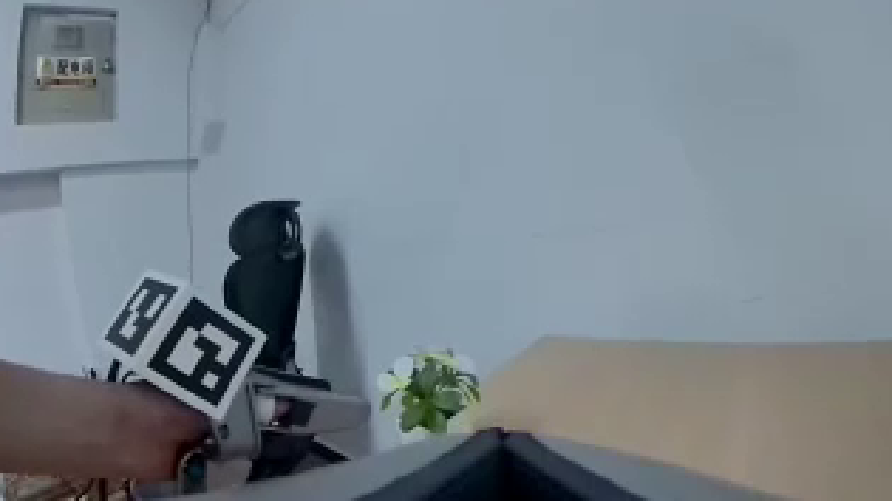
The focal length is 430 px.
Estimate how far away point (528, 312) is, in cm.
97.7
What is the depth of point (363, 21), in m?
1.133
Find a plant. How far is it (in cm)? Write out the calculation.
Location: (431, 389)
Edge pixels: (383, 393), (479, 393)
Span in pixels = 479 − 383 = 96 px
True span ≈ 11.0 cm
Distance from the camera = focal length × true span ÷ span in pixels = 430 × 11.0 ÷ 96 = 49.3 cm
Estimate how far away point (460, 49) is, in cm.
97.2
